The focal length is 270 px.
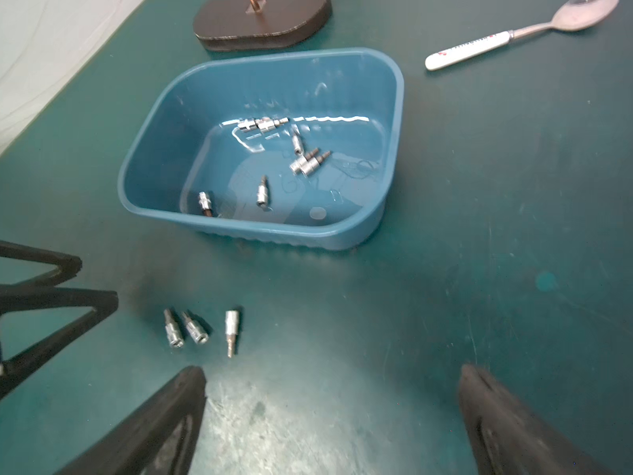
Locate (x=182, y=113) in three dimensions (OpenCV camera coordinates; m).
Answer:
(-0.146, -0.127, 0.294)

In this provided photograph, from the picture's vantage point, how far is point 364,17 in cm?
36.1

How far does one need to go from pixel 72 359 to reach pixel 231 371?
6.86 inches

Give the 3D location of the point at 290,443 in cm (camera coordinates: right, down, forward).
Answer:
(-1.8, 14.0, 19.6)

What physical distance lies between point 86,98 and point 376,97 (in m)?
0.501

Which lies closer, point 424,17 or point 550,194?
point 550,194

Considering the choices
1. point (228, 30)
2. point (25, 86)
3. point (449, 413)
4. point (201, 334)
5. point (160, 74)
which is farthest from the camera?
point (25, 86)

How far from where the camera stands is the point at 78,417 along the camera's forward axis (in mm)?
245

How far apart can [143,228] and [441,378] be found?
1.084ft

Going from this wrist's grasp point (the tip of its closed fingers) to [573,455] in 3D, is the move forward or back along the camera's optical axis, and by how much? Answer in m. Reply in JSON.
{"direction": "back", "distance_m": 0.037}

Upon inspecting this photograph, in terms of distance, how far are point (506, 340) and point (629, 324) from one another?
7.6 centimetres

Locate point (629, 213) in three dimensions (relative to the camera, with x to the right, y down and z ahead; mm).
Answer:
(238, -17, 195)

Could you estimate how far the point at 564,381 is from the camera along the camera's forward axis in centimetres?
17.0

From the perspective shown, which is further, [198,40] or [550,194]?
[198,40]

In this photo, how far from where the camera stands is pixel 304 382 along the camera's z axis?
209mm

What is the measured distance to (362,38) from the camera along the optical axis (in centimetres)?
34.5

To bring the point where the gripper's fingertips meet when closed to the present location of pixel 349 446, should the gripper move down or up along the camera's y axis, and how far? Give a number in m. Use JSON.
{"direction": "down", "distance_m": 0.086}

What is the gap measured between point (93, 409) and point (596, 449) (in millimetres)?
377

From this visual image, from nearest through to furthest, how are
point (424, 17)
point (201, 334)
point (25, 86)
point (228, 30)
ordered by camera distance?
point (201, 334)
point (424, 17)
point (228, 30)
point (25, 86)

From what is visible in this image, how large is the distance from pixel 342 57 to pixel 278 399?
0.937 ft

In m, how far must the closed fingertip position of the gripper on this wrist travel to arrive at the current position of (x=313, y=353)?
0.127

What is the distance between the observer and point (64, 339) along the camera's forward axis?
174 millimetres

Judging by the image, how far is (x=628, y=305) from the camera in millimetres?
175

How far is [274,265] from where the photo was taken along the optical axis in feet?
0.834

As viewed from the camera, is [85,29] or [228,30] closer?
[228,30]

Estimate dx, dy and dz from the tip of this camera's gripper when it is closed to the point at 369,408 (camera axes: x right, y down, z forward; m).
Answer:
(0.031, 0.065, 0.097)

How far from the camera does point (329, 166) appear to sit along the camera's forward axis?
0.909 ft
